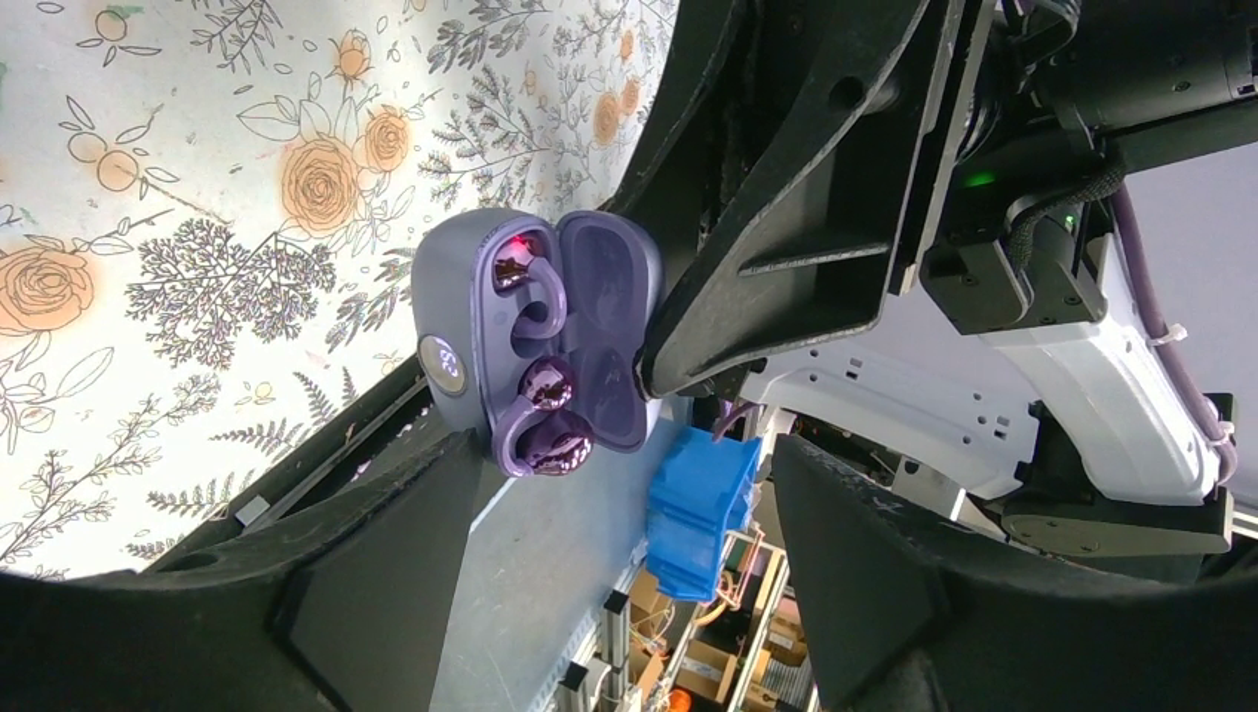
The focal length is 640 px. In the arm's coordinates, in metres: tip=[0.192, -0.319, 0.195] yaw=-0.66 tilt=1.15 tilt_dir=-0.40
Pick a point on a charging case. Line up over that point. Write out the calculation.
Charging case: pixel (600, 251)
Where the gripper would land: (565, 424)
Gap right in the picture ≈ 0.013 m
Gap up in the picture ≈ 0.040 m
Picture right, in the arm's axes = (cos(yaw), sin(yaw)) = (cos(-0.66), sin(-0.66)) = (0.790, -0.613)
Picture up, in the arm's axes = (-sin(yaw), cos(yaw)) = (0.613, 0.790)
Move = gap right · picture right + gap up · picture up = 0.013 · (0.790, -0.613) + 0.040 · (0.613, 0.790) = (0.035, 0.024) m
New position = tip + move = (0.192, -0.319) + (0.035, 0.024) = (0.227, -0.295) m
Length of the move = √(0.035² + 0.024²) = 0.042 m
Lined up already (within 0.02 m)? 0.042 ≥ 0.02, so no
